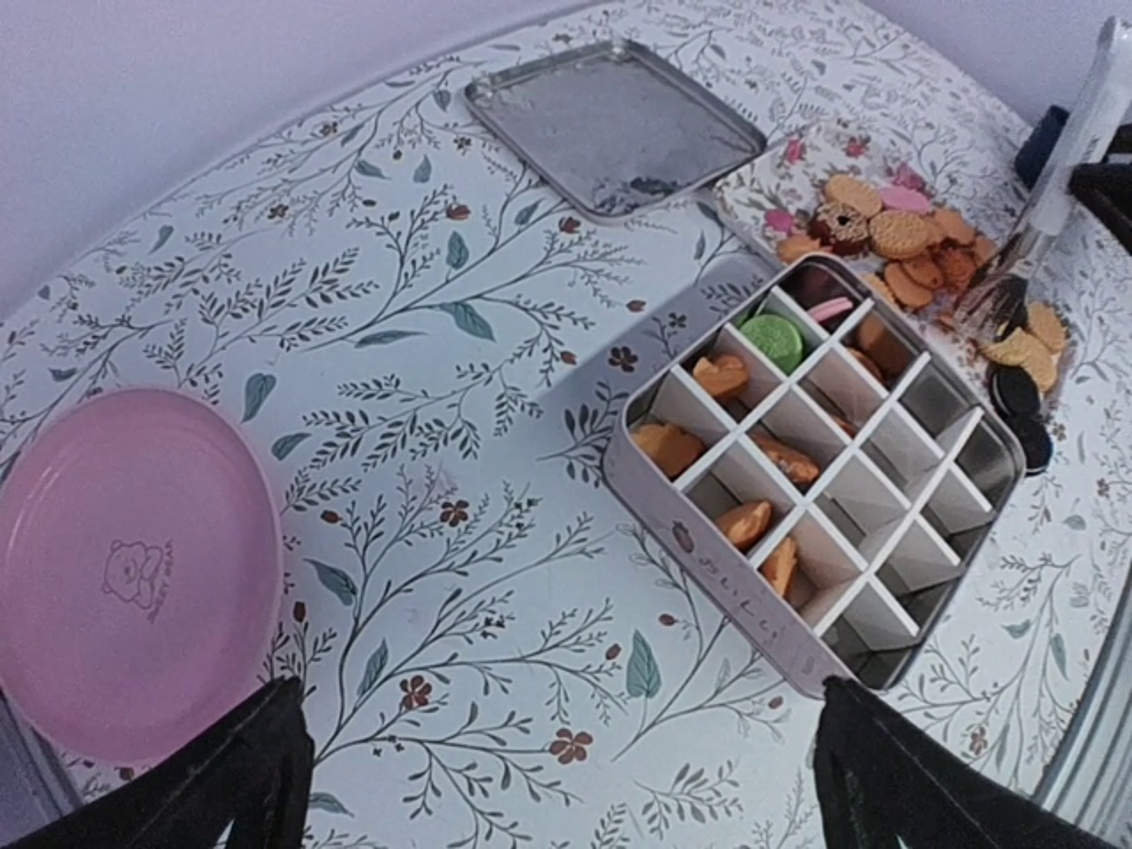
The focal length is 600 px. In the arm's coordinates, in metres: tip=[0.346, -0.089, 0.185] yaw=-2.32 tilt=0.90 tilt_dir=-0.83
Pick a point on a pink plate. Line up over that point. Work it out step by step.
Pink plate: pixel (144, 552)
Going straight down, the gripper lands at: (526, 699)
Offset right in the picture ≈ -0.205 m
Offset up in the picture ≈ 0.055 m
Picture right, in the arm's axes = (cos(yaw), sin(yaw)) = (cos(-2.32), sin(-2.32)) = (-0.681, -0.732)
Picture up, in the arm's axes = (-sin(yaw), cos(yaw)) = (0.732, -0.681)
Move = offset right × picture right + offset up × picture up = -0.205 × (-0.681, -0.732) + 0.055 × (0.732, -0.681) = (0.180, 0.113) m
New position = tip + move = (0.346, -0.089) + (0.180, 0.113) = (0.526, 0.024) m
Distance to move = √(0.180² + 0.113²) = 0.213 m
Already lined up (within 0.02 m)? 0.213 ≥ 0.02, so no
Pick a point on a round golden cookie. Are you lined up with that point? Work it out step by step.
Round golden cookie: pixel (897, 234)
Going straight down, the gripper lands at: (526, 699)
Offset right in the picture ≈ 0.262 m
Offset up in the picture ≈ 0.290 m
Picture right, in the arm's axes = (cos(yaw), sin(yaw)) = (cos(-2.32), sin(-2.32)) = (-0.681, -0.732)
Picture up, in the arm's axes = (-sin(yaw), cos(yaw)) = (0.732, -0.681)
Move = offset right × picture right + offset up × picture up = 0.262 × (-0.681, -0.732) + 0.290 × (0.732, -0.681) = (0.034, -0.389) m
New position = tip + move = (0.346, -0.089) + (0.034, -0.389) = (0.380, -0.478) m
Distance to move = √(0.034² + (-0.389)²) = 0.390 m
Lined up (within 0.02 m)? 0.390 ≥ 0.02, so no
